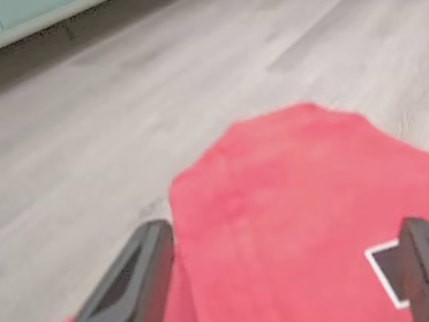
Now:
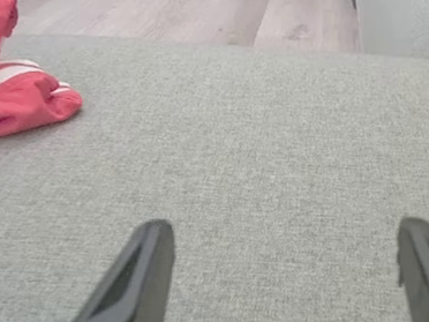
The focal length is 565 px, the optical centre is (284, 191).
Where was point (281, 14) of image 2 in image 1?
out of view
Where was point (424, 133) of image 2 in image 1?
out of view
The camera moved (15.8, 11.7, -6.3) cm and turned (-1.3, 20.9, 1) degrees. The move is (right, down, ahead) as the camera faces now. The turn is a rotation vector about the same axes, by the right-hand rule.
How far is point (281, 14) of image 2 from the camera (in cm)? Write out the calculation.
Same point in image 1: out of view, so can't triangulate
Depth by eye ≈ 169.6 cm
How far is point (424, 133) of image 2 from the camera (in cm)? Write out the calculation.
Same point in image 1: out of view, so can't triangulate
Depth by eye ≈ 29.9 cm
